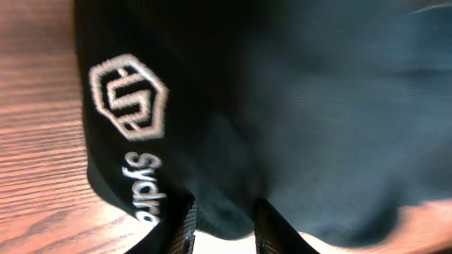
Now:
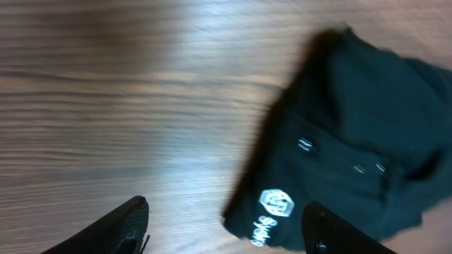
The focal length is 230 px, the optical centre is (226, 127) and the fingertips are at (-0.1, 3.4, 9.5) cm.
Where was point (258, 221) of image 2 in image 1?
[128, 164]
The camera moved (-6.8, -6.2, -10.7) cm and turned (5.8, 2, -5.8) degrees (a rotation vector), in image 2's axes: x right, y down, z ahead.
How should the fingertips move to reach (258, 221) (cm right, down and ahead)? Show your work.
Match in image 1: (128, 164)
Lens distortion: small
With the camera's turn undone = (128, 164) rotated by (-5.8, -2, 5.8) degrees = (112, 178)
Disparity in x = 112 - 258 = -146 px
Pixels from centre = 112 - 226 = -114 px
Depth = (focal length * move right - pixels from centre * move ahead) / disparity = (230 * (-6.8) - (-114) * (-10.7)) / (-146) = (-1564 - 1219.8) / (-146) = -2783.8 / (-146) = 19.1 cm
Right of the camera = (x - centre x) * depth / focal length = (258 - 226) * 19.1 / 230 = 2.7 cm
Down from the camera = (y - centre y) * depth / focal length = (221 - 127) * 19.1 / 230 = 7.8 cm
Offset = (right, down, depth) - fingertips = (2.7, 7.8, 19.1) - (-0.1, 3.4, 9.5) = (2.8, 4.4, 9.6) cm
Between the fingers? no
